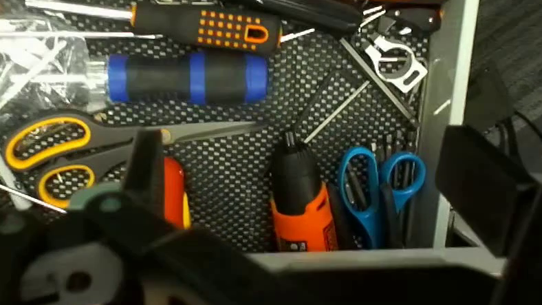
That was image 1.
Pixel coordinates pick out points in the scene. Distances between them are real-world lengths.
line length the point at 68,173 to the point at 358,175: 11.2 in
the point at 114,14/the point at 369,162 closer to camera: the point at 114,14
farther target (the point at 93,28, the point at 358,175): the point at 358,175
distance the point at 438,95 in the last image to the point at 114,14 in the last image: 11.9 in
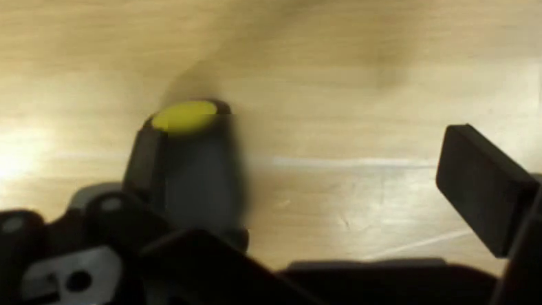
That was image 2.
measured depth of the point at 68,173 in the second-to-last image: 17.5 in
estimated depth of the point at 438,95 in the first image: 19.1 in
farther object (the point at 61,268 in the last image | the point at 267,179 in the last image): the point at 267,179 in the last image
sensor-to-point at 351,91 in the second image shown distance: 7.4 in
